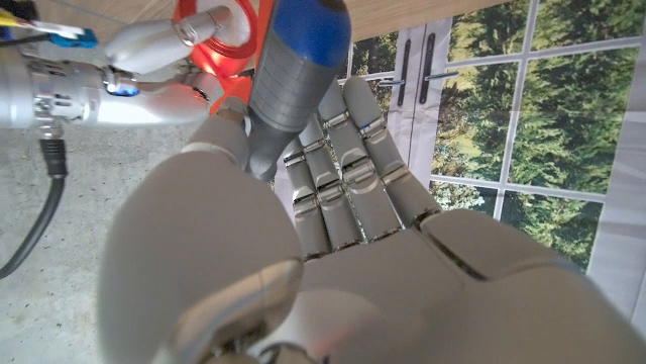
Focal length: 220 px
### Estimate, in the real 3D scene, the distance from the spot at pixel 577,180 to the spot at pixel 104,214.
1103 mm.

### So which is further, the spot at pixel 104,214 or the spot at pixel 202,92?
The spot at pixel 104,214.

### Which is farther out, the spot at pixel 472,173 or the spot at pixel 71,169?
The spot at pixel 71,169.

### is the camera less than 200 mm away from the spot at pixel 582,114
No.

### the camera and the spot at pixel 577,180 more than 220 mm apart?
Yes.

### How far is the spot at pixel 503,42 from where the picture was taken?
381 mm.

